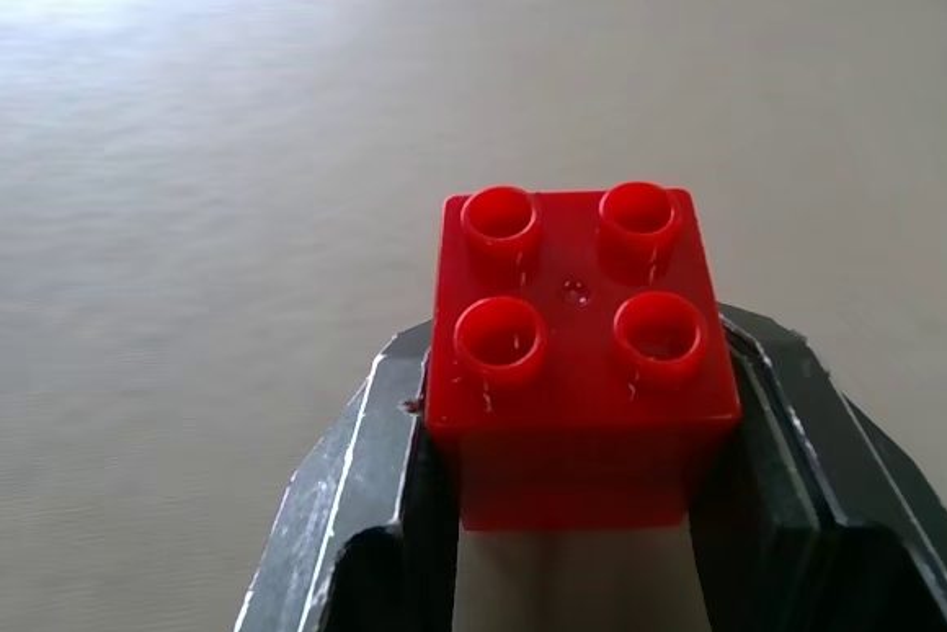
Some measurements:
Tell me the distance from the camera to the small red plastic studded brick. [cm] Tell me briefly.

About 6.4 centimeters.

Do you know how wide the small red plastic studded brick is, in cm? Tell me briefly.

That'd be about 3.2 centimeters.

